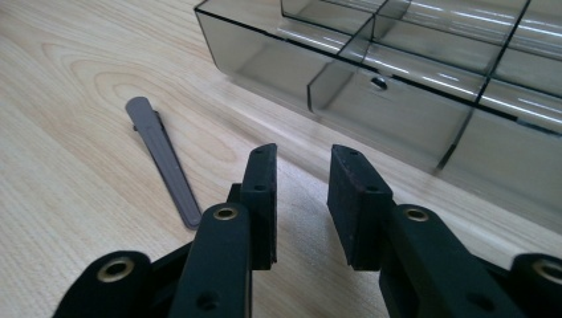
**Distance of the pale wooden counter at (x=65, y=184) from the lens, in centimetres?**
14

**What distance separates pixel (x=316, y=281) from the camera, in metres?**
0.10

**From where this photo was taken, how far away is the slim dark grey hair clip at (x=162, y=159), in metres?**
0.14

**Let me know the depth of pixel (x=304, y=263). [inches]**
4

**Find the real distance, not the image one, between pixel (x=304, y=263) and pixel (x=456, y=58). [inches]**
5

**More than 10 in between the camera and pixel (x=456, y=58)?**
nope

